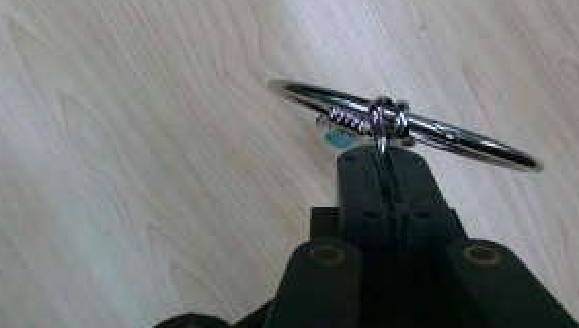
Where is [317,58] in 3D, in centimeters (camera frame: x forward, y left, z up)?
(27.7, -1.8, 6.6)

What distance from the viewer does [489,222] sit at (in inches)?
10.76

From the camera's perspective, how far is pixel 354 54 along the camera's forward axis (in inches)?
10.82

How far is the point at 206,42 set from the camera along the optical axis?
0.282 m

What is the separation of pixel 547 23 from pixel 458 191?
0.396 ft

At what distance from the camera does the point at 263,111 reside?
28.2 centimetres

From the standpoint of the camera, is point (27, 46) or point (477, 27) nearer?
point (477, 27)

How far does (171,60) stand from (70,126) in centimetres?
7.5

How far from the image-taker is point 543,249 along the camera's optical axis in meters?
0.271

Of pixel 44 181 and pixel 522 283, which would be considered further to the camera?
pixel 44 181

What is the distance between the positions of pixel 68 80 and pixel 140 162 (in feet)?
0.221

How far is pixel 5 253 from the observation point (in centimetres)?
29.9

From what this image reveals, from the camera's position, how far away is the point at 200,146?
286mm

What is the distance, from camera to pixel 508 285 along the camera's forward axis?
6.1 centimetres

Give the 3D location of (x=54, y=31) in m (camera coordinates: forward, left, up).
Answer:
(0.290, 0.144, 0.082)

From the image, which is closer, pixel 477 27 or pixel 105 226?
pixel 477 27

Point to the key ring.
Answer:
[403,126]

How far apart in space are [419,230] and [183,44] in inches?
9.48
